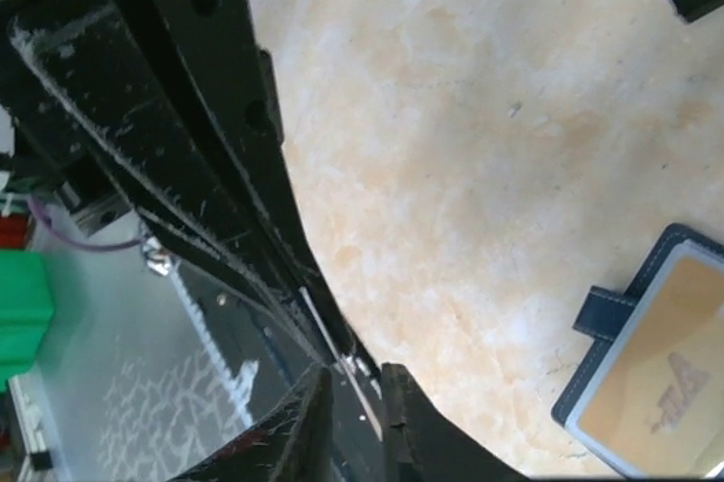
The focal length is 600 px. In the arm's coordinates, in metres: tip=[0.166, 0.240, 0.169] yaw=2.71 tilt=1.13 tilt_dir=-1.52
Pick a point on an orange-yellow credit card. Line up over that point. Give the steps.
Orange-yellow credit card: pixel (719, 345)
Spot straight below the gripper: (598, 355)
Error right in the image ≈ 0.047 m
Error up in the image ≈ 0.005 m
Image right, in the arm's axes = (cos(yaw), sin(yaw)) = (cos(2.71), sin(2.71)) = (-0.908, 0.418)
Image up, in the arm's axes = (-sin(yaw), cos(yaw)) = (-0.418, -0.908)
Move = error right * image right + error up * image up = 0.047 * (-0.908, 0.418) + 0.005 * (-0.418, -0.908) = (-0.045, 0.015) m
New position = tip + move = (0.166, 0.240) + (-0.045, 0.015) = (0.121, 0.255) m
Length of the move = sqrt((-0.045)^2 + 0.015^2) = 0.047 m
Lined up already (within 0.02 m)? 0.047 >= 0.02, so no
